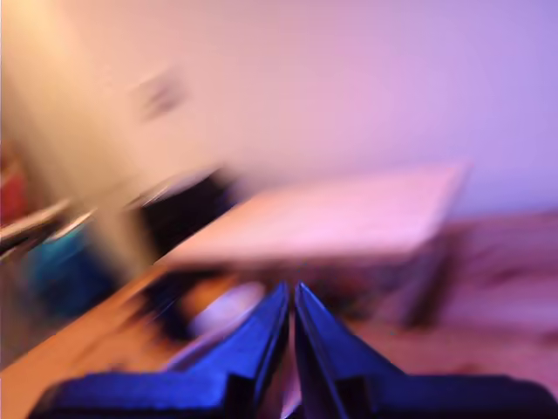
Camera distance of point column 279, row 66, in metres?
0.816 m
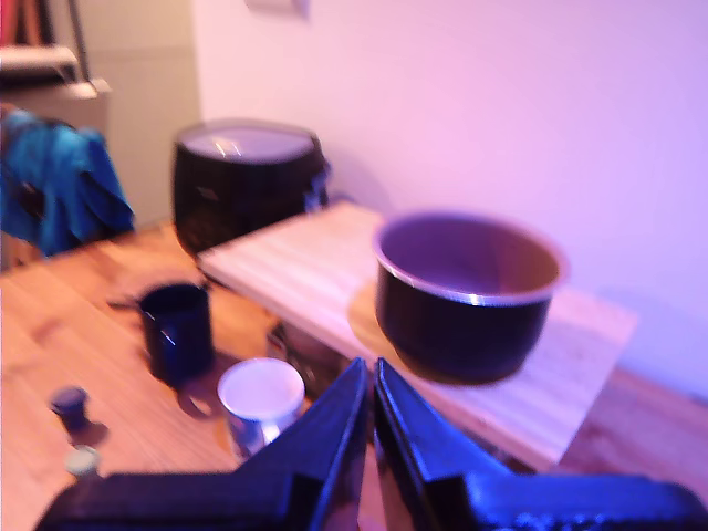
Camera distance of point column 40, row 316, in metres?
0.723 m
